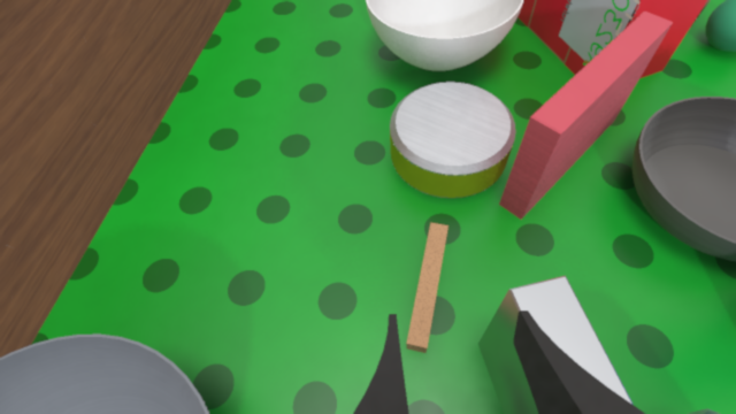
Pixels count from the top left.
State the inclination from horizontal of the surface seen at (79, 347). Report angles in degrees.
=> roughly 72 degrees
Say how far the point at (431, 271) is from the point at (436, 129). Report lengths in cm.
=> roughly 9.6 centimetres
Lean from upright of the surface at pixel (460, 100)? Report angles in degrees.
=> roughly 90 degrees
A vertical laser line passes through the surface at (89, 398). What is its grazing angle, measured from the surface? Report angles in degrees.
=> roughly 38 degrees
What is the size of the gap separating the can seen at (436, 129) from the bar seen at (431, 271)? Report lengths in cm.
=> roughly 2.5 centimetres
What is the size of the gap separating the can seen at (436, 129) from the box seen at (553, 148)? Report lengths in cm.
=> roughly 1.2 centimetres
